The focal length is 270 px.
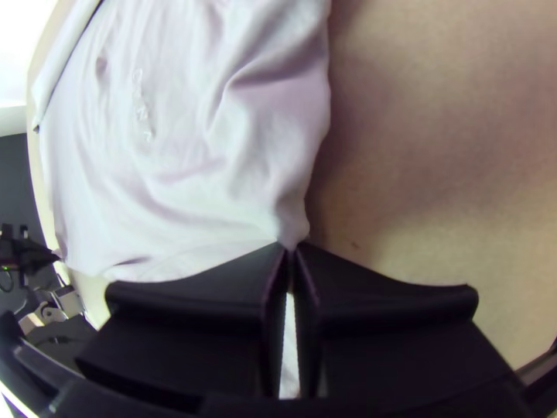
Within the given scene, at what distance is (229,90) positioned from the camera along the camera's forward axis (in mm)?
110

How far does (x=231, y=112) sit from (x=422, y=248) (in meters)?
0.105

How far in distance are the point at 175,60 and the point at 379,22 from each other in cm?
12.3

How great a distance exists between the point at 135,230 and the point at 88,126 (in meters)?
0.138

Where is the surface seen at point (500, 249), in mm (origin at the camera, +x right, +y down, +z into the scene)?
(96, 22, 86)

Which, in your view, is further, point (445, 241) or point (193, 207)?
point (193, 207)

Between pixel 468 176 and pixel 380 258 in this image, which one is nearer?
pixel 468 176

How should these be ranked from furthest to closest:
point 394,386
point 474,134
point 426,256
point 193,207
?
point 193,207
point 426,256
point 474,134
point 394,386

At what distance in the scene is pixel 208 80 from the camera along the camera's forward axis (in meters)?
0.128

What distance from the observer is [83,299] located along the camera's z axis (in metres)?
0.448

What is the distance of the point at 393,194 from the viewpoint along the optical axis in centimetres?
10.4

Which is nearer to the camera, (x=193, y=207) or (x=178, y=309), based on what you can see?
(x=178, y=309)

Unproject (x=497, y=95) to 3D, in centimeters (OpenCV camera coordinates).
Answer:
(8.5, -4.1, 7.0)

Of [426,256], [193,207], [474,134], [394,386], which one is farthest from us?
[193,207]

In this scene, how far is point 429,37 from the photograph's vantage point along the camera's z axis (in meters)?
0.076

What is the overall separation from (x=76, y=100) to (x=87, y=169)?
3.50 inches

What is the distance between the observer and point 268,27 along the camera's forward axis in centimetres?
9.7

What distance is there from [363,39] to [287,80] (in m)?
0.037

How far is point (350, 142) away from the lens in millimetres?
106

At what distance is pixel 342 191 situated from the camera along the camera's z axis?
11.5 cm

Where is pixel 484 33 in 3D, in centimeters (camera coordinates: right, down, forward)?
(8.2, -6.7, 6.4)

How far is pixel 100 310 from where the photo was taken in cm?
38.4

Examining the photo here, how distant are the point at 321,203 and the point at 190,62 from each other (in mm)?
111
